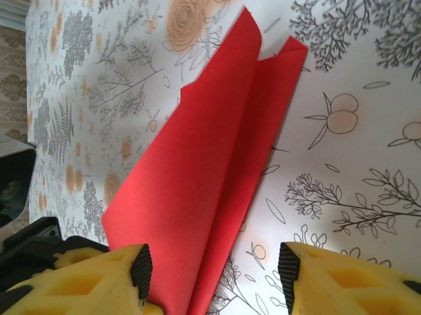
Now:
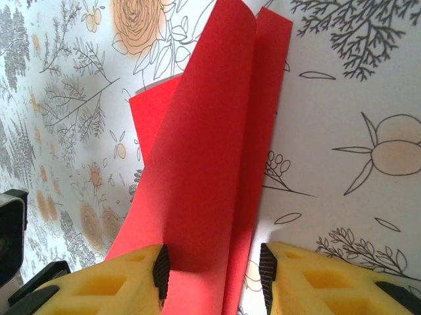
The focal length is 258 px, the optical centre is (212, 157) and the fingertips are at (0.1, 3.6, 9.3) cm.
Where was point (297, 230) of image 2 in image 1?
[275, 177]
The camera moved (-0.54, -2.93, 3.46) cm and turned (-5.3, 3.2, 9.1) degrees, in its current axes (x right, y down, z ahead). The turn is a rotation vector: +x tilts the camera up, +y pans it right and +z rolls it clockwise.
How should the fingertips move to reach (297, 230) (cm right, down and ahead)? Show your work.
Match in image 1: (275, 177)
Lens distortion: small
Without the rotation = (275, 177) rotated by (5.3, -3.2, -9.1) degrees = (260, 144)
Parallax in y = 144 - 230 = -86 px
Pixels from centre = 144 - 157 = -13 px
Depth = (focal length · move down - pixels from centre · move ahead) / parallax = (258 · (-2.93) - (-13) · 3.46) / (-86) = (-755.94 - (-44.98)) / (-86) = -710.96 / (-86) = 8.3 cm
Right of the camera = (x - centre x) · depth / focal length = (297 - 212) · 8.3 / 258 = 2.7 cm
Down from the camera = (y - centre y) · depth / focal length = (230 - 157) · 8.3 / 258 = 2.3 cm
From the fingertips = (right, down, depth) - fingertips = (2.7, 2.3, 8.3) - (0.1, 3.6, 9.3) = (2.6, -1.3, -1.0) cm
Between the fingers? maybe
